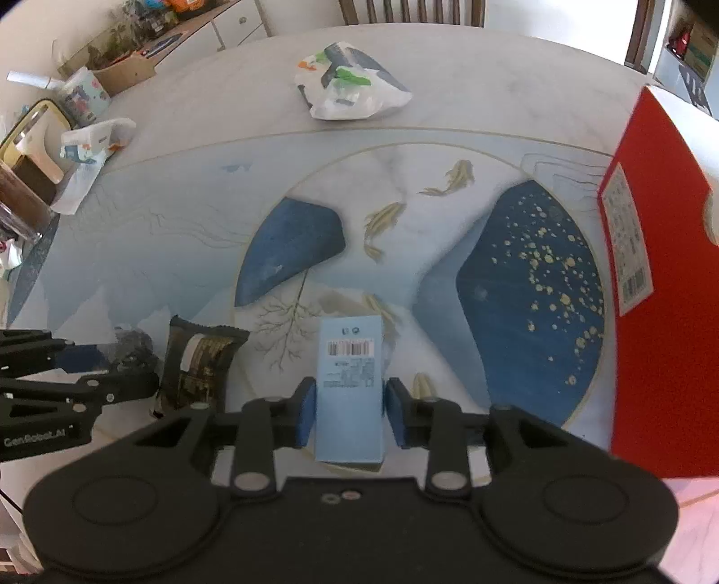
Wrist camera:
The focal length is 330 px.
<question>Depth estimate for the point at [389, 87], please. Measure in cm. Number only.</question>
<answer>24.4</answer>
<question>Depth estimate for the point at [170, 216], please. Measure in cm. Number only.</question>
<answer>26.6</answer>
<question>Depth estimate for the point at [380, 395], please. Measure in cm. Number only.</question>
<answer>13.0</answer>
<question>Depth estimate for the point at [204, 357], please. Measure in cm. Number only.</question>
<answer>16.8</answer>
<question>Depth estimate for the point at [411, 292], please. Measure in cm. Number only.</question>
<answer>19.6</answer>
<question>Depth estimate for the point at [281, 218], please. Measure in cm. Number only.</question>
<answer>23.7</answer>
